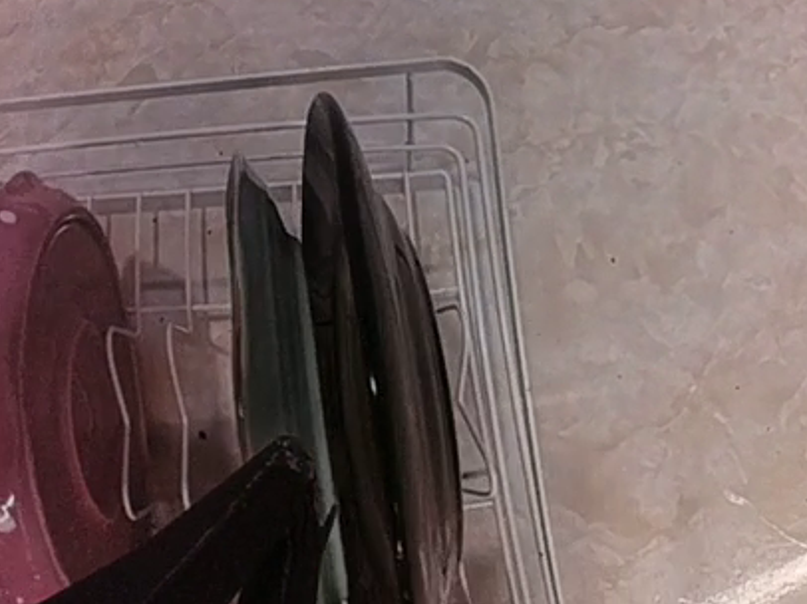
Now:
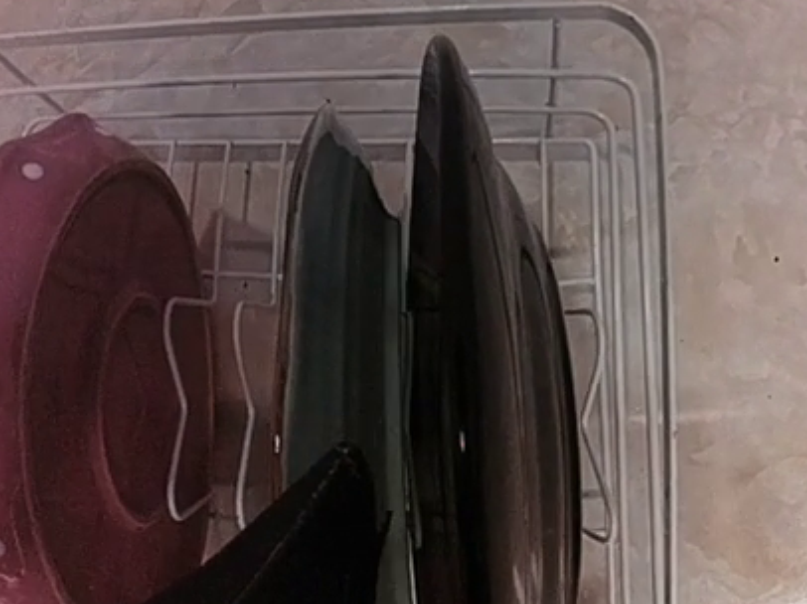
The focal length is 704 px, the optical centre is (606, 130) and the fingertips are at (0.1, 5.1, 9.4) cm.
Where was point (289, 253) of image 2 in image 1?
[232, 279]
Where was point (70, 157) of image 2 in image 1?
[32, 206]
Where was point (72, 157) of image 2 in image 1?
[34, 206]
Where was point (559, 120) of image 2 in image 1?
[417, 156]
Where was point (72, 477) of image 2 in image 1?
[56, 474]
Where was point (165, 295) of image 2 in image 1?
[104, 326]
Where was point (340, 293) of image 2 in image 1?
[271, 308]
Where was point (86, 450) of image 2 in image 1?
[62, 451]
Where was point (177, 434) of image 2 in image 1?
[124, 444]
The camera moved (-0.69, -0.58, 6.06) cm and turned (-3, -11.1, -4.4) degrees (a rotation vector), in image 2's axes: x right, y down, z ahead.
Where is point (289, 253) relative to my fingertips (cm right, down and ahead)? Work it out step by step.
In image 1: (232, 279)
Lens distortion: too large to triangulate
Depth ~ 12.1 cm
Right of the camera ~ -5.9 cm
Down from the camera ~ 2.3 cm
From the fingertips = (right, down, depth) - fingertips = (-5.9, 2.3, 12.1) - (0.1, 5.1, 9.4) = (-6.0, -2.8, 2.7) cm
Between the fingers? no
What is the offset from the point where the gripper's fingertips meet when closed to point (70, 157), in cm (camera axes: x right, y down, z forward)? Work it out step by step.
In image 1: (32, 206)
Lens distortion: too large to triangulate
Depth ~ 15.8 cm
Right of the camera ~ -15.1 cm
Down from the camera ~ 0.8 cm
From the fingertips = (right, down, depth) - fingertips = (-15.1, 0.8, 15.8) - (0.1, 5.1, 9.4) = (-15.2, -4.3, 6.4) cm
Between the fingers? no
